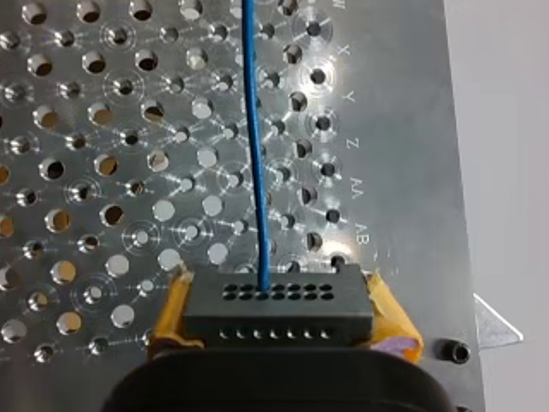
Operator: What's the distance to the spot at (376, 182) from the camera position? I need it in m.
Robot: 0.227 m
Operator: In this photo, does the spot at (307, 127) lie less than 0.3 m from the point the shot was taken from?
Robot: yep
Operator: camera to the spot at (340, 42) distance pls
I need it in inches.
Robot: 8.9 in
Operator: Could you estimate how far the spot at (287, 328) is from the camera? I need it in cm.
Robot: 9.9 cm
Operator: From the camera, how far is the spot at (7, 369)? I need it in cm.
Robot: 19.5 cm
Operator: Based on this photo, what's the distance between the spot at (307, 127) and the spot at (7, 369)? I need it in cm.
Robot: 15.3 cm
